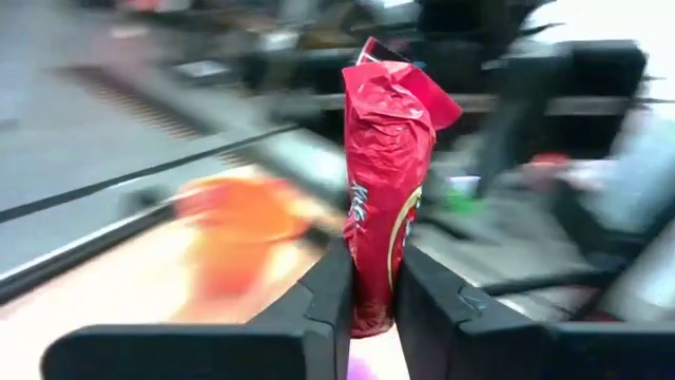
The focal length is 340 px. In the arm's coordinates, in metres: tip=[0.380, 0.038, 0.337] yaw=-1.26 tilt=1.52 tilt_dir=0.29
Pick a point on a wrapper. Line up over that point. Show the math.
Wrapper: pixel (385, 126)
Where the gripper would land: (371, 252)
Error right in the image ≈ -0.017 m (measured parallel to the ground, though from here the point appears right of the landing spot)
Error up in the image ≈ -0.009 m (measured parallel to the ground, though from here the point appears above the landing spot)
Image right, in the arm's axes = (cos(yaw), sin(yaw)) = (cos(-1.26), sin(-1.26)) = (0.306, -0.952)
Image up, in the arm's axes = (-sin(yaw), cos(yaw)) = (0.952, 0.306)
Move = error right * image right + error up * image up = -0.017 * (0.306, -0.952) + (-0.009) * (0.952, 0.306) = (-0.014, 0.013) m
New position = tip + move = (0.380, 0.038) + (-0.014, 0.013) = (0.366, 0.051) m
Length of the move = sqrt((-0.014)^2 + 0.013^2) = 0.019 m
Lined up to begin with (within 0.02 m)? 0.019 < 0.02, so yes
